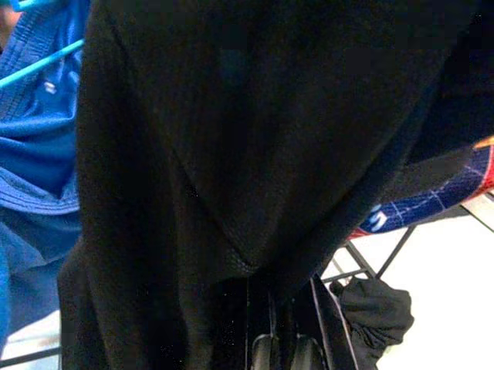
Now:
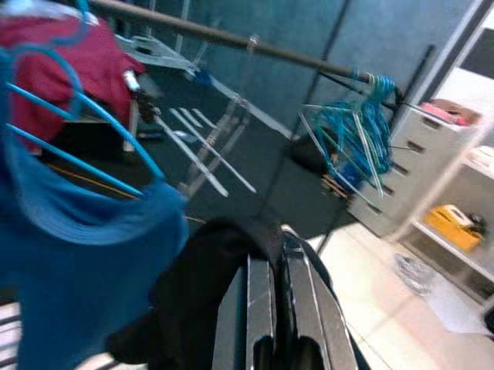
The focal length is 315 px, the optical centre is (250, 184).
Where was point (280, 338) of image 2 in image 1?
on the gripper
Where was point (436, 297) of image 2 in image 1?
out of view
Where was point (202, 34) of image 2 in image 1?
out of view
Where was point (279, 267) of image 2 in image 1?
on the gripper
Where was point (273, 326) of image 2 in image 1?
on the gripper
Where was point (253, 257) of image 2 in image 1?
on the gripper
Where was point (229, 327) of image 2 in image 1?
on the gripper
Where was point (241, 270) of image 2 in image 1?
on the gripper
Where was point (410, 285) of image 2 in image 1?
out of view
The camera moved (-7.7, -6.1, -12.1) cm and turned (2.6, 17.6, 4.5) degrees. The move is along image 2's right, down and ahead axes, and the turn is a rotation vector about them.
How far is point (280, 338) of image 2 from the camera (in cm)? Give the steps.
Match in image 1: it moves with the camera, so can't triangulate
Depth by eye ≈ 7.3 cm
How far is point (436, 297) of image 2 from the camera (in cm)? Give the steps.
Match in image 1: out of view, so can't triangulate
Depth by eye ≈ 146.5 cm
